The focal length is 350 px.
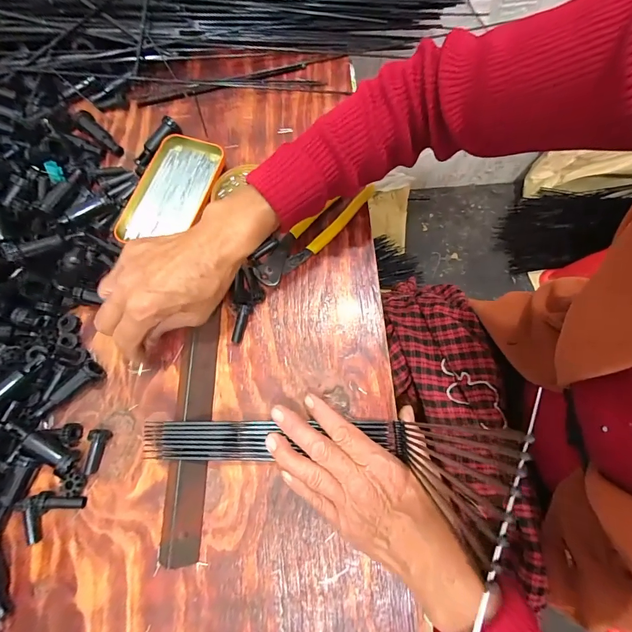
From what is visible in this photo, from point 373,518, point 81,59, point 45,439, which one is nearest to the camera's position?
point 373,518

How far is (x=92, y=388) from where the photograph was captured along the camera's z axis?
344 mm

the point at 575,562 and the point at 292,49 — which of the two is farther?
the point at 292,49

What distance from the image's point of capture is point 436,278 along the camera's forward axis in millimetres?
1163

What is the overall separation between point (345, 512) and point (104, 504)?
0.21 meters

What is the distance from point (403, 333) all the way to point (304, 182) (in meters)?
0.33

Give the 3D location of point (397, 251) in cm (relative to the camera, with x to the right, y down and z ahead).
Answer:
(27.1, -21.6, 116.5)

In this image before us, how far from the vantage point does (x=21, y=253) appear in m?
0.33

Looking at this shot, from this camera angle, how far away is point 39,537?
30.9 centimetres

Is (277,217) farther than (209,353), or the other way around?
(209,353)

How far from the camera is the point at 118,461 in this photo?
1.063 feet

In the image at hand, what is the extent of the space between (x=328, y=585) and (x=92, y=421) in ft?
0.85

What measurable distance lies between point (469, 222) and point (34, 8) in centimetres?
119.1

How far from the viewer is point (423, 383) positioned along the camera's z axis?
506 millimetres

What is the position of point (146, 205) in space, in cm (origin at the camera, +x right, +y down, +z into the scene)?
(-18.8, -12.2, 38.8)

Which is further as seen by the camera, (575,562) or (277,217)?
(575,562)

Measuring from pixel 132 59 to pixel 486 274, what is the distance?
110.8 cm

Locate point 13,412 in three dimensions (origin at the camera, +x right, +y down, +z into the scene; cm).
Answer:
(-28.1, 9.0, 32.6)

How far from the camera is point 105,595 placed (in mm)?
295

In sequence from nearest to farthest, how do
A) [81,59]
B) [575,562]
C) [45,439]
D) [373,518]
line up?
[373,518] < [45,439] < [575,562] < [81,59]

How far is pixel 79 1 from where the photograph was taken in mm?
417

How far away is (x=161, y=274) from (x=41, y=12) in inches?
16.10

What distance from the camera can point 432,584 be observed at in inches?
9.96
